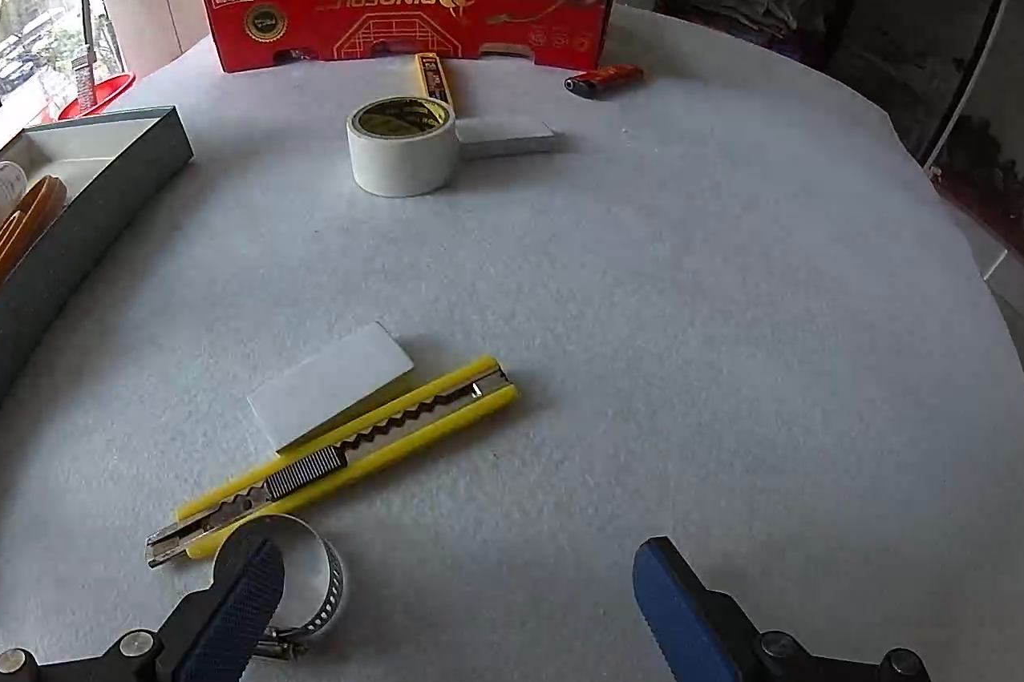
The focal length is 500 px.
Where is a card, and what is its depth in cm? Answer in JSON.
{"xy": [332, 389], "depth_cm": 14.7}
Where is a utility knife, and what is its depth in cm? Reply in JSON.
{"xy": [340, 461], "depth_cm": 13.6}
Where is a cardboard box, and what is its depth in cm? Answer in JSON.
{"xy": [412, 12], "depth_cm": 25.4}
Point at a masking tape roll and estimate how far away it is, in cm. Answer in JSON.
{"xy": [402, 146], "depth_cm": 18.1}
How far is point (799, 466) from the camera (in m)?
0.145
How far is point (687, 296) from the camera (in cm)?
17.9
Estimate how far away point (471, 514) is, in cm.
13.8
